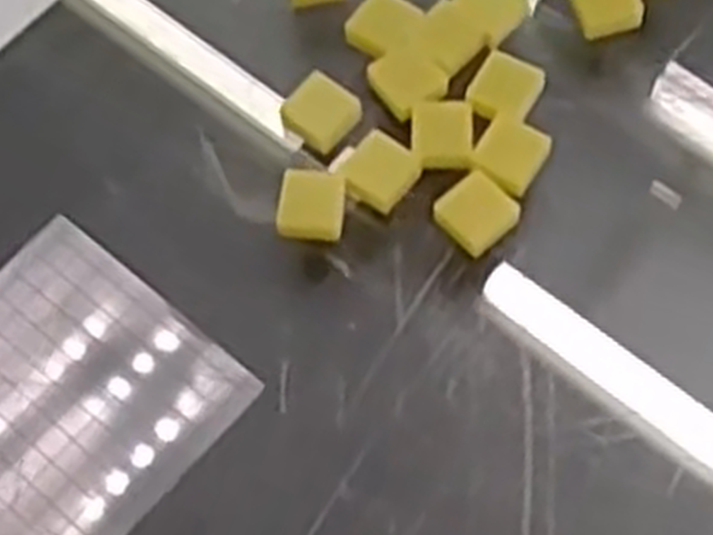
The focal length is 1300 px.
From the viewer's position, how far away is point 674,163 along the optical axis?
1002 millimetres

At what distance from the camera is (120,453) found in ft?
8.612

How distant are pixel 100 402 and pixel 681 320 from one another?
184.4 cm

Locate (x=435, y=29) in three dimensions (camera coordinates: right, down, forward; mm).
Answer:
(14, -42, 228)

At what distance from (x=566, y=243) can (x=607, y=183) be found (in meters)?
0.058

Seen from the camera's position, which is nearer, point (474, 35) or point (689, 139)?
point (474, 35)

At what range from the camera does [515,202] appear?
21.5cm

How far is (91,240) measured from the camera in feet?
9.171

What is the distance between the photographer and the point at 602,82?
3.217ft

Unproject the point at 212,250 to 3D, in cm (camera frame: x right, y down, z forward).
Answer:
(-30.1, -3.6, 273.3)

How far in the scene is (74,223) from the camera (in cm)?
276.0

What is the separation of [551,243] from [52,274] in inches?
76.39

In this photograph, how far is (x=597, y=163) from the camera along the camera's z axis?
3.294 ft

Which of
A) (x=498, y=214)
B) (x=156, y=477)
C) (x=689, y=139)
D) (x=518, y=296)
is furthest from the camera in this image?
(x=156, y=477)

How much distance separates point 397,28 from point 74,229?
2625 mm

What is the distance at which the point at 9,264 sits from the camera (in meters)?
2.812

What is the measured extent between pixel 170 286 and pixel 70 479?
447mm

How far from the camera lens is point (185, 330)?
2721 millimetres

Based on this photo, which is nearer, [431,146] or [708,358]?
[431,146]

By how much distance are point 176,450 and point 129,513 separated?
157 mm

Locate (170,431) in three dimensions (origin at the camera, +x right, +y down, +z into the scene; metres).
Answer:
(-0.379, 0.334, 2.652)

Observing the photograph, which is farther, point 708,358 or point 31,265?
point 31,265

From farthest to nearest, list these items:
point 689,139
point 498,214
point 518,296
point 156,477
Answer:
point 156,477, point 689,139, point 518,296, point 498,214
